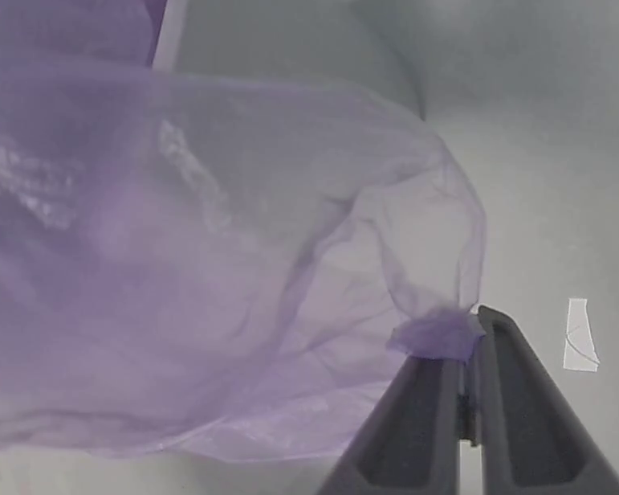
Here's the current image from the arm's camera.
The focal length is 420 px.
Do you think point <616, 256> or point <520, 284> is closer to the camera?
point <616, 256>
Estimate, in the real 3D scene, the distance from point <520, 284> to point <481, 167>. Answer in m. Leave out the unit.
0.086
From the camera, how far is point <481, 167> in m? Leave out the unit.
0.271
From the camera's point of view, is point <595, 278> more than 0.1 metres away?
Yes.
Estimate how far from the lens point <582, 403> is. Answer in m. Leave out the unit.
0.249
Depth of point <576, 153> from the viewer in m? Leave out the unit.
0.230
